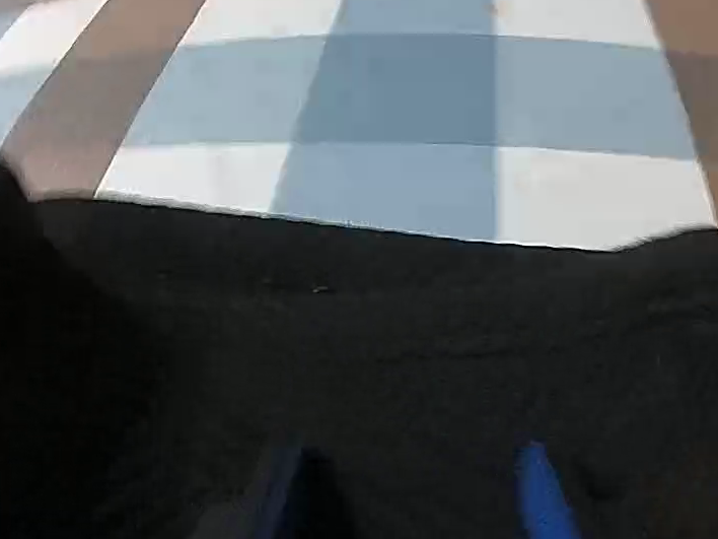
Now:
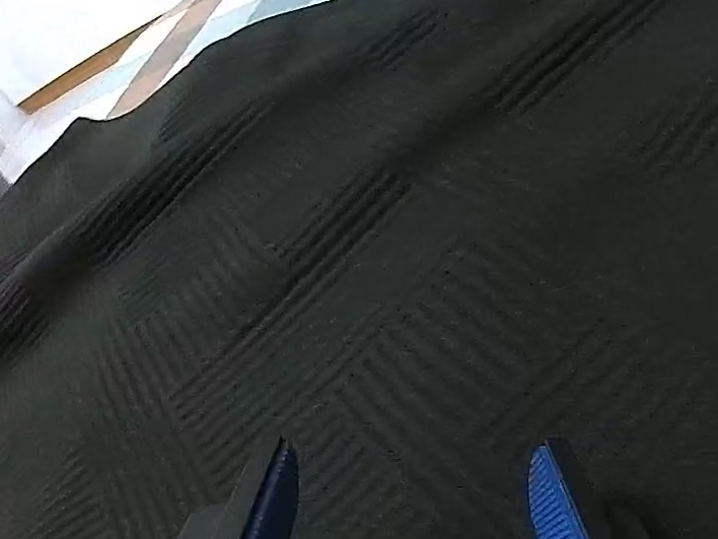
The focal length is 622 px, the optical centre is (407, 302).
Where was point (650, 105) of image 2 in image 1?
out of view
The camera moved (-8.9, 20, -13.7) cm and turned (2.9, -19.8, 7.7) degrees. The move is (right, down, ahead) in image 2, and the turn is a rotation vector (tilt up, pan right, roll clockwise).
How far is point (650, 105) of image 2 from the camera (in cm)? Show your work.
In image 1: out of view, so can't triangulate
Estimated depth ≈ 19.3 cm
